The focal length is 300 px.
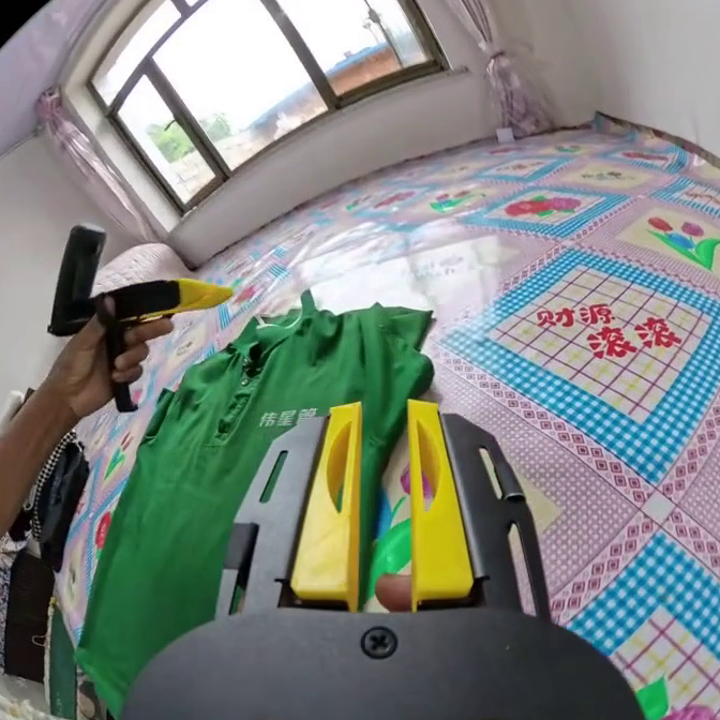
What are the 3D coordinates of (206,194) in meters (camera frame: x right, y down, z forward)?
(-1.131, -1.245, 1.947)

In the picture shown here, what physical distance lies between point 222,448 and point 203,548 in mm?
142

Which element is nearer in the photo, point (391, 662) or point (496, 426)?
point (391, 662)

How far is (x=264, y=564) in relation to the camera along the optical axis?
2.30 inches

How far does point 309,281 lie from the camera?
2.232ft

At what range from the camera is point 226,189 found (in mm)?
1698

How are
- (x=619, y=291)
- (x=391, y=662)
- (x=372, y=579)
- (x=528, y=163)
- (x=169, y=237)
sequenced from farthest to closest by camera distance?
1. (x=169, y=237)
2. (x=528, y=163)
3. (x=619, y=291)
4. (x=372, y=579)
5. (x=391, y=662)

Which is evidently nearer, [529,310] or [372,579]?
[372,579]

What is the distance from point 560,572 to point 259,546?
0.188 meters

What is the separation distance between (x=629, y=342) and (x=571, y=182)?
0.537 metres

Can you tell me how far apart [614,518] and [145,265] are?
8.413 feet

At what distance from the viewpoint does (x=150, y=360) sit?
40.18 inches

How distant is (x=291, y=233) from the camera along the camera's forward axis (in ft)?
3.965

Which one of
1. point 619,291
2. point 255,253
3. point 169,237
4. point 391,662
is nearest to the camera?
point 391,662

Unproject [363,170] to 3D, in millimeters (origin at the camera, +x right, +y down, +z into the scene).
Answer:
(0, -1017, 1482)

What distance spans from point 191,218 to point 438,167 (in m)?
1.728

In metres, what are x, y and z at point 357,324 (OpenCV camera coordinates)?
(-0.004, -0.049, 0.412)

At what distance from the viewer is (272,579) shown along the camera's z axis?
5.5 centimetres

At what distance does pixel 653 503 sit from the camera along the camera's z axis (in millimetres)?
124

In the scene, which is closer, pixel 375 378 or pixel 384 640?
pixel 384 640

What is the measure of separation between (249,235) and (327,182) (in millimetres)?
667

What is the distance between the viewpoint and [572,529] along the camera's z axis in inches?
5.74

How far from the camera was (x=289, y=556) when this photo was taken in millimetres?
60
